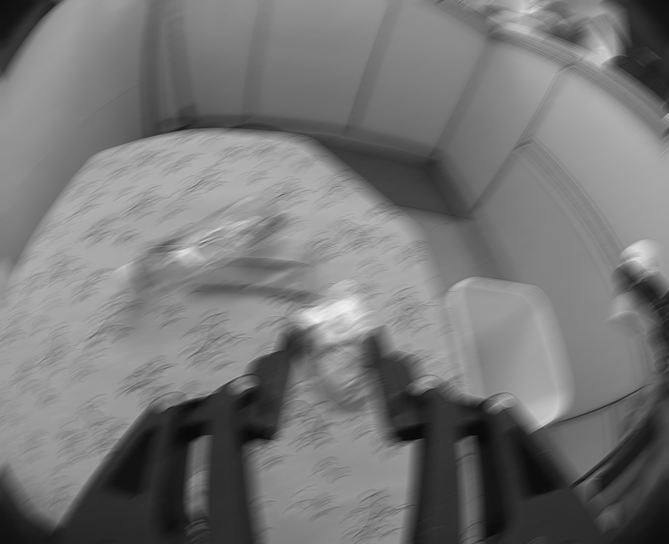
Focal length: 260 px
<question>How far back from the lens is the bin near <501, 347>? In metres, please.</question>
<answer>0.407 m</answer>
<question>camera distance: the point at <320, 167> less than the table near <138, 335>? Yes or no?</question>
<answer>No</answer>
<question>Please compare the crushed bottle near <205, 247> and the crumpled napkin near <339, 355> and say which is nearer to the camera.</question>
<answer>The crumpled napkin</answer>
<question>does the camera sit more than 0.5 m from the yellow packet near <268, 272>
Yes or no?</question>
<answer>No</answer>
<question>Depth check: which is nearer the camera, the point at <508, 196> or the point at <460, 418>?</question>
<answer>The point at <460, 418></answer>
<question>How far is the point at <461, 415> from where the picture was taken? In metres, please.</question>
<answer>0.065 m</answer>
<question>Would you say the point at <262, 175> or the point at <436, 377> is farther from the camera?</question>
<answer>The point at <262, 175></answer>
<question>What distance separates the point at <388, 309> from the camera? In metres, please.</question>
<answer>0.268 m</answer>
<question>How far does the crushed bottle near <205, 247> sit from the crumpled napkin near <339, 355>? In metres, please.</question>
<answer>0.185 m</answer>
